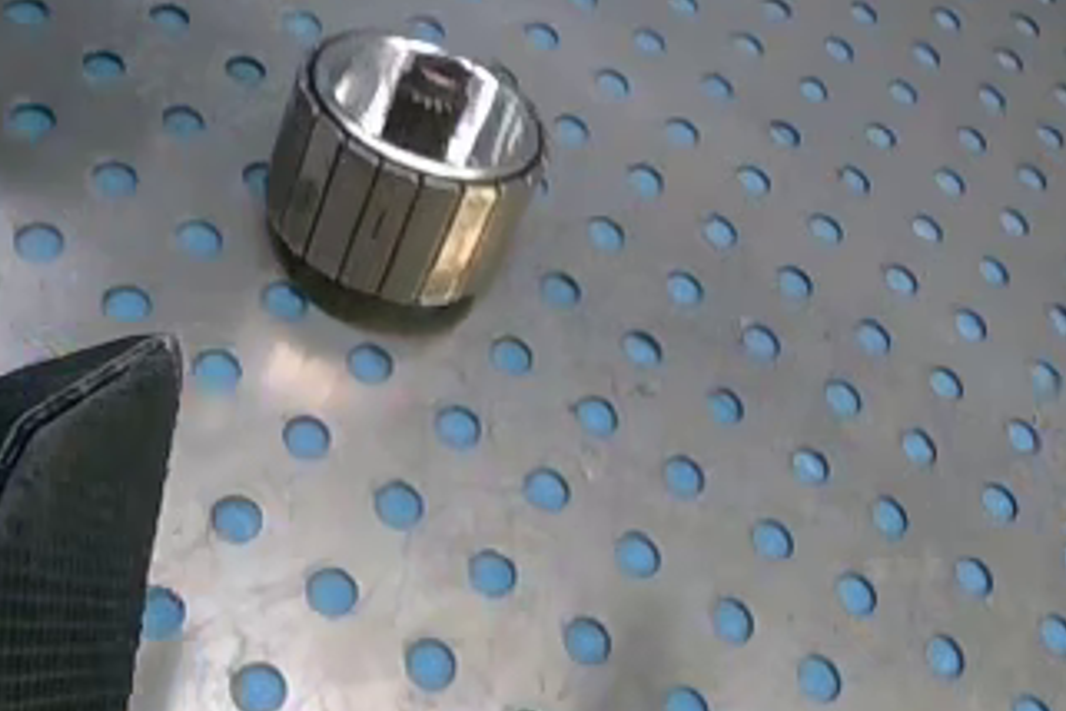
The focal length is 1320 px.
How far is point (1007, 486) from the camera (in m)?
0.21
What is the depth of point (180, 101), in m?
0.20
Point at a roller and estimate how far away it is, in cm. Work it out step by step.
Pixel: (403, 164)
Endpoints: (279, 132), (520, 218)
Apparent size = sqrt((520 - 279)^2 + (218 - 132)^2) = 256 px
Real size ≈ 3.5 cm
Depth = focal length * real size / apparent size = 1320 * 3.5 / 256 = 18.0 cm
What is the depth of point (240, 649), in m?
0.15
